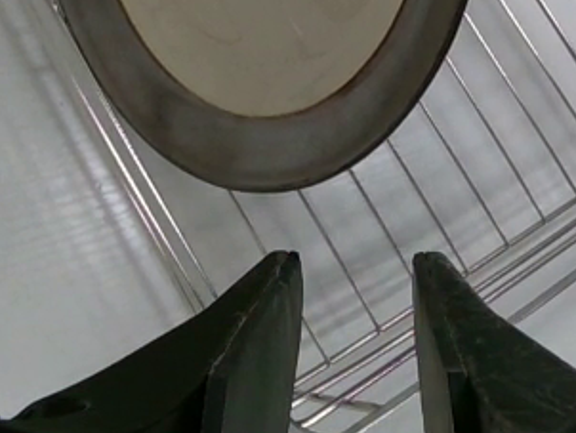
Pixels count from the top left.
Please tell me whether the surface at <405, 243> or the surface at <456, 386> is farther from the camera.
The surface at <405, 243>
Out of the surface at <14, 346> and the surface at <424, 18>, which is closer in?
The surface at <424, 18>
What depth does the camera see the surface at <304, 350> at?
359 mm
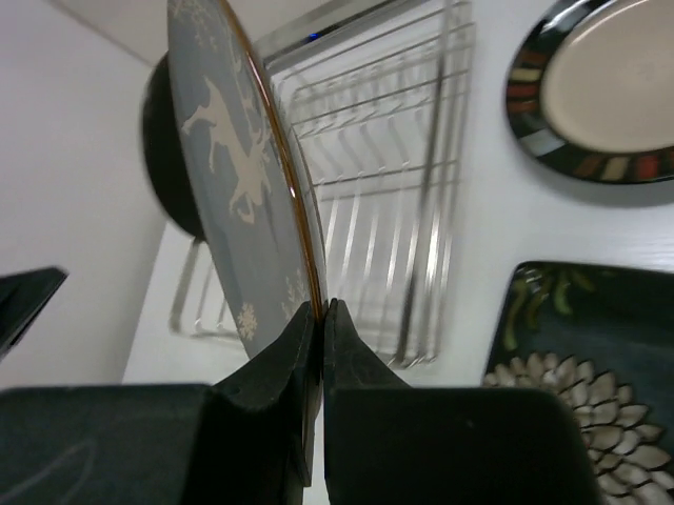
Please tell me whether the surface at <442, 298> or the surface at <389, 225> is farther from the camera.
The surface at <389, 225>
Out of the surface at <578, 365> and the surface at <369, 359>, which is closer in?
The surface at <369, 359>
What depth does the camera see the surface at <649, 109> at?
325 mm
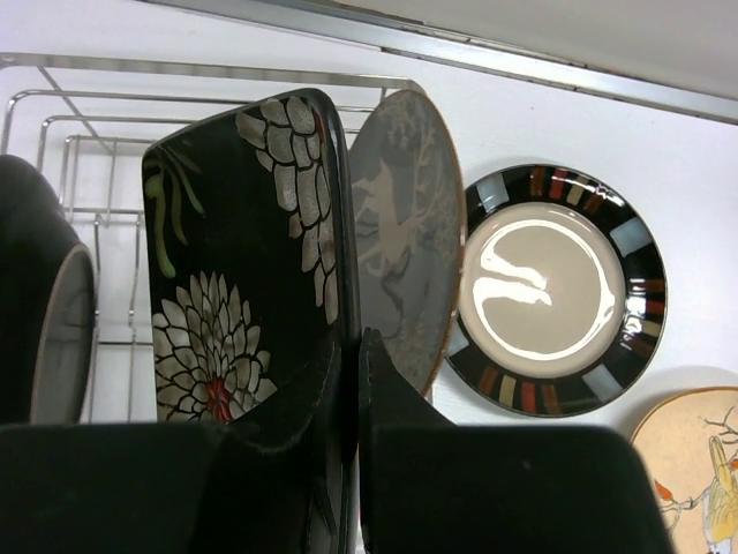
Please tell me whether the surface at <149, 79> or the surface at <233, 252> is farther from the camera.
The surface at <149, 79>
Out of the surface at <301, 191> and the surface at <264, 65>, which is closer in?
The surface at <301, 191>
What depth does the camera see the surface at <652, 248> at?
411 mm
